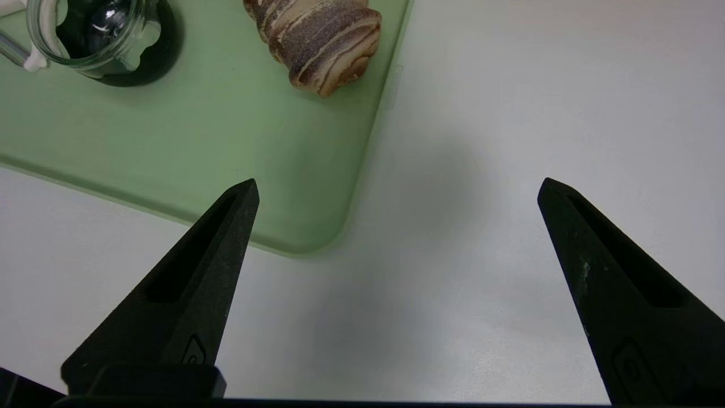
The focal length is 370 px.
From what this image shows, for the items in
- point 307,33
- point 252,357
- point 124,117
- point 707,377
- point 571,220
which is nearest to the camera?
point 707,377

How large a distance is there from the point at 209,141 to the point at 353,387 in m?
0.189

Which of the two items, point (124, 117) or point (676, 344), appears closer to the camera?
point (676, 344)

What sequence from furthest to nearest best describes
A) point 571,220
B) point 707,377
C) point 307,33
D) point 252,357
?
point 252,357 → point 307,33 → point 571,220 → point 707,377

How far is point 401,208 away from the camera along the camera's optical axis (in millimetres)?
233

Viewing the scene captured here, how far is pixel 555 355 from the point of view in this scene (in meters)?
0.213

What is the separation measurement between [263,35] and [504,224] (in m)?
0.189

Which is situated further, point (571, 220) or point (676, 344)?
point (571, 220)

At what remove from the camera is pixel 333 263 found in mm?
237

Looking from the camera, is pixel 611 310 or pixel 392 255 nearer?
pixel 611 310

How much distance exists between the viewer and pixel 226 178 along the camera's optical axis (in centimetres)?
25.1

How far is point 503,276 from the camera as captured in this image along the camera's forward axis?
0.221 m

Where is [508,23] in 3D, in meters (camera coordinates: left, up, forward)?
(-0.092, 0.117, 0.234)

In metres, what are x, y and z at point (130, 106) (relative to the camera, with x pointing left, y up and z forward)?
(0.172, 0.073, 0.267)

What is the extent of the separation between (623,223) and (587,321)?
158mm

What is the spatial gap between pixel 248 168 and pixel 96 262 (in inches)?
5.21

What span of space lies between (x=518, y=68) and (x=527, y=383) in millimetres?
192

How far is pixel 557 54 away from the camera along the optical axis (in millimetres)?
228

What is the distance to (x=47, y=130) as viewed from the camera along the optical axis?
0.275 m

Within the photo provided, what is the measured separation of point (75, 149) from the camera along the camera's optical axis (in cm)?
27.0

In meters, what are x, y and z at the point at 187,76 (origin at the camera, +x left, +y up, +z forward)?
(0.128, 0.094, 0.262)

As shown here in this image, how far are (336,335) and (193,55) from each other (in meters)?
0.220

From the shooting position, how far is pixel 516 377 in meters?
0.215
